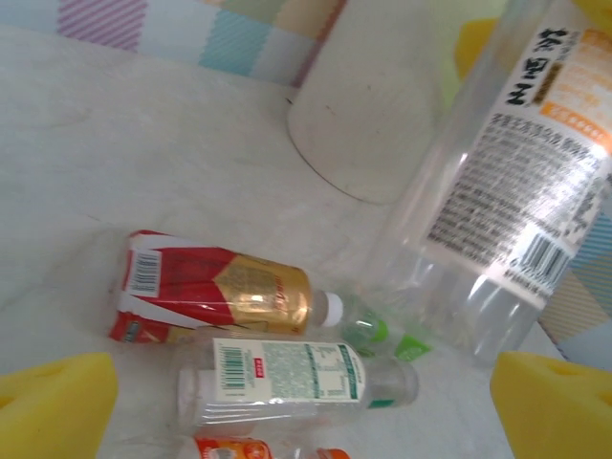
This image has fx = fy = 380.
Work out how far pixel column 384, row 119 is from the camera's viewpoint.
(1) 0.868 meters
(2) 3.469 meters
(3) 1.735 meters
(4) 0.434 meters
(4)
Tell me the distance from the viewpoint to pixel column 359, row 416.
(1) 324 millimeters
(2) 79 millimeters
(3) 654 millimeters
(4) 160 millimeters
(1)
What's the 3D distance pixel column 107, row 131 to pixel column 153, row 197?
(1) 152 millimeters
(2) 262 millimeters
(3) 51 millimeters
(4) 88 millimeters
(4)
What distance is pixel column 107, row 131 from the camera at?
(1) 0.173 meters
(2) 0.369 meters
(2)
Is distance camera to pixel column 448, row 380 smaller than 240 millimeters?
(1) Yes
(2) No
(2)
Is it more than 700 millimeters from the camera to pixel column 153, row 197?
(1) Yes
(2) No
(2)
